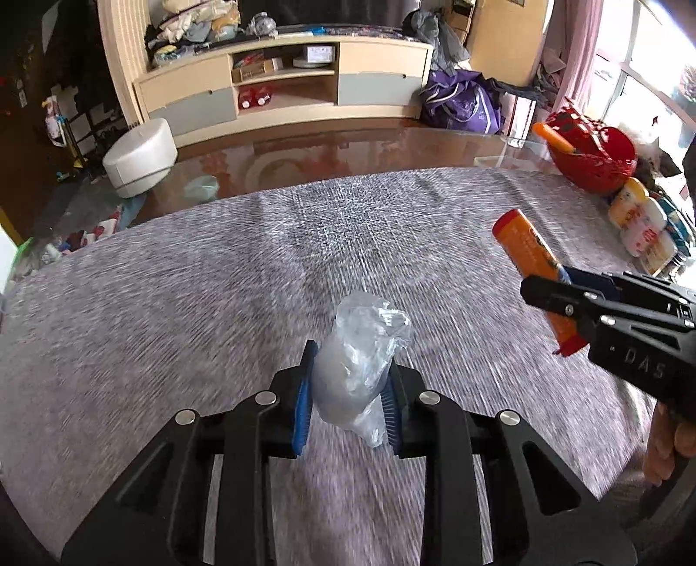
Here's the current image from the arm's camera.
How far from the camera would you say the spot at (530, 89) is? 1057 mm
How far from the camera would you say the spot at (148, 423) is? 127 mm
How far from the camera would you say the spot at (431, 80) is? 1108 mm
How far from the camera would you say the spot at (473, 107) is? 1107 mm
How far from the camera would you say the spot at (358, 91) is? 1103 mm
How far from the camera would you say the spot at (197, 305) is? 181 mm
